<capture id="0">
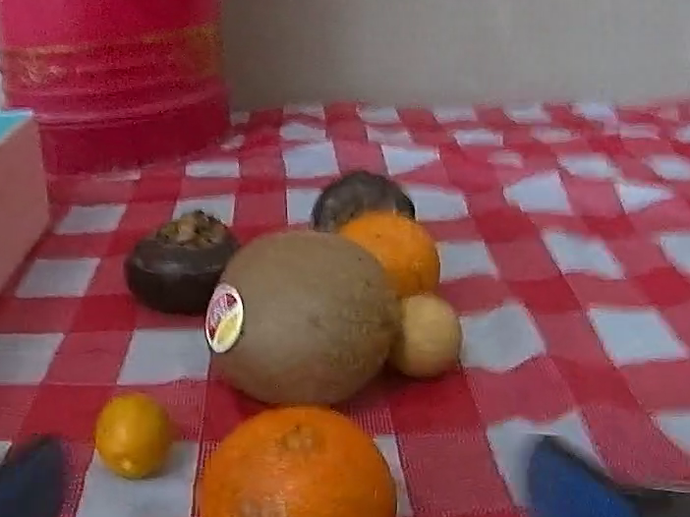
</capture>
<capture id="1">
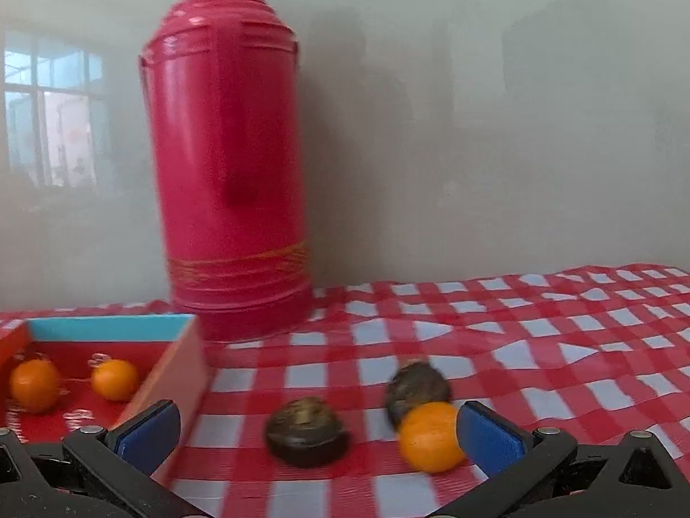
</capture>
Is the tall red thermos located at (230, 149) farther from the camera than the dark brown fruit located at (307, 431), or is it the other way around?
tall red thermos
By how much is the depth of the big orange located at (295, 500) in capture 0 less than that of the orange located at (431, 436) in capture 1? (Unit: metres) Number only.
0.061
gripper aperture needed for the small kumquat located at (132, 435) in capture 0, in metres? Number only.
0.021
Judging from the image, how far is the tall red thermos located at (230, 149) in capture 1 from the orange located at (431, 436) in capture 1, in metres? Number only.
0.245
